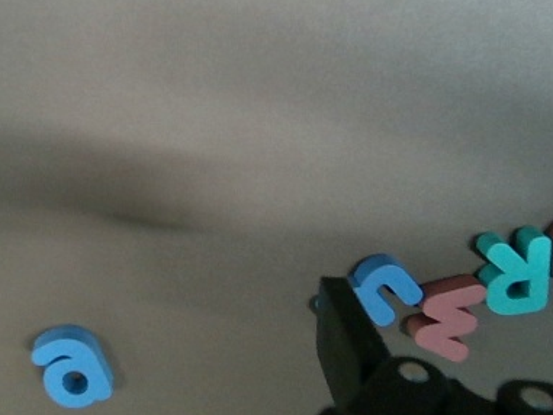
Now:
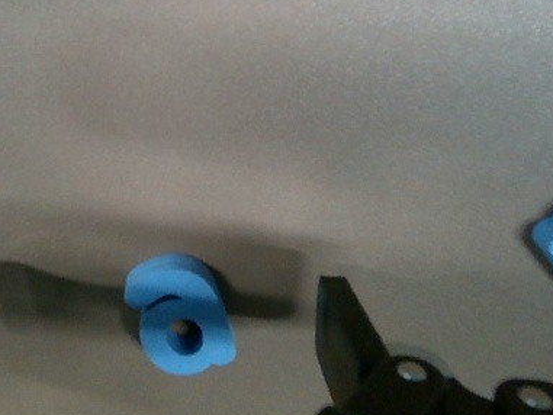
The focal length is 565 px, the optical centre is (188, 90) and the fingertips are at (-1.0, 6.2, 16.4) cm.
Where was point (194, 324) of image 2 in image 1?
[82, 374]
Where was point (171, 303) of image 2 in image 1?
[67, 361]
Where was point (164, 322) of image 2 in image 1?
[61, 374]
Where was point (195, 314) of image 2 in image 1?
[83, 368]
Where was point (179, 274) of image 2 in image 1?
[72, 342]
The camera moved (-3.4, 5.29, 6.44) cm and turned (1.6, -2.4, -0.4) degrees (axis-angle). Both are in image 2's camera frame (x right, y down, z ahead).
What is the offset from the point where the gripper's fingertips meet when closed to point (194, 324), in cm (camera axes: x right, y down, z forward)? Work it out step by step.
Match in image 1: (82, 374)
Lens distortion: small
With the camera's turn undone = (82, 374) rotated by (-1.6, 2.4, 0.4) degrees = (103, 391)
Disparity in x = 103 - 194 = -91 px
Pixels from centre = 103 - 188 = -85 px
Depth = (focal length * move right - pixels from centre * move ahead) / disparity = (565 * (-3.4) - (-85) * 6.44) / (-91) = (-1921 - (-547.4)) / (-91) = -1373.6 / (-91) = 15.1 cm
Right of the camera = (x - centre x) * depth / focal length = (194 - 188) * 15.1 / 565 = 0.2 cm
Down from the camera = (y - centre y) * depth / focal length = (324 - 90) * 15.1 / 565 = 6.3 cm
Offset = (right, down, depth) - fingertips = (0.2, 6.3, 15.1) - (-1.0, 6.2, 16.4) = (1.2, 0.1, -1.3) cm
Between the fingers? yes
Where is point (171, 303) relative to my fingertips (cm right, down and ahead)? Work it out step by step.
Match in image 1: (67, 361)
Lens distortion: small
With the camera's turn undone = (67, 361) rotated by (-1.6, 2.4, 0.4) degrees = (88, 378)
Disparity in x = 88 - 171 = -83 px
Pixels from centre = 88 - 188 = -100 px
Depth = (focal length * move right - pixels from centre * move ahead) / disparity = (565 * (-3.4) - (-100) * 6.44) / (-83) = (-1921 - (-644)) / (-83) = -1277 / (-83) = 15.4 cm
Right of the camera = (x - centre x) * depth / focal length = (171 - 188) * 15.4 / 565 = -0.5 cm
Down from the camera = (y - centre y) * depth / focal length = (303 - 90) * 15.4 / 565 = 5.8 cm
Offset = (right, down, depth) - fingertips = (-0.5, 5.8, 15.4) - (-1.0, 6.2, 16.4) = (0.5, -0.4, -1.0) cm
Between the fingers? yes
